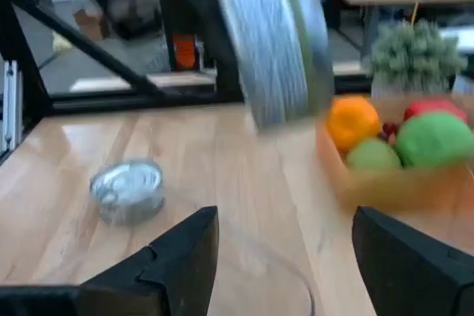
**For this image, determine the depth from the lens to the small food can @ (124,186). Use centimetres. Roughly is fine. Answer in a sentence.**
Seen from the camera, the small food can @ (124,186) lies at a depth of 39cm.

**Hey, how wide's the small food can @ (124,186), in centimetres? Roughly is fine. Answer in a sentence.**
The estimated width of the small food can @ (124,186) is 7cm.

